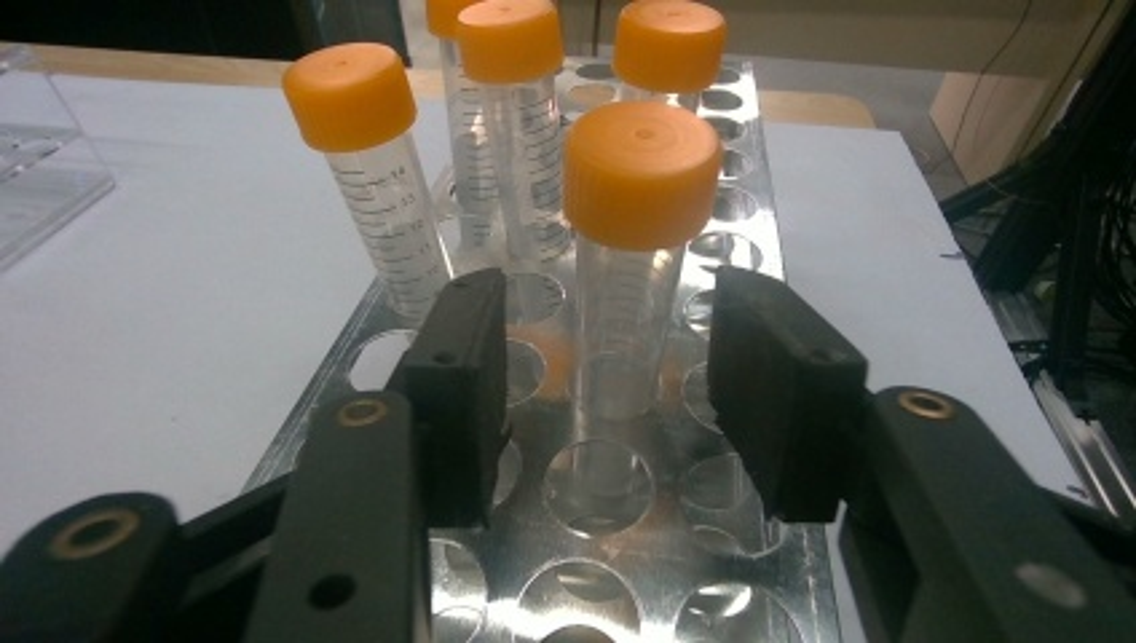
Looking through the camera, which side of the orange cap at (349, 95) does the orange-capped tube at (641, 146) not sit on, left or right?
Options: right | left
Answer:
left
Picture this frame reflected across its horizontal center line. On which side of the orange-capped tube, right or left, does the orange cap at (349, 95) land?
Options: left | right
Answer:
left
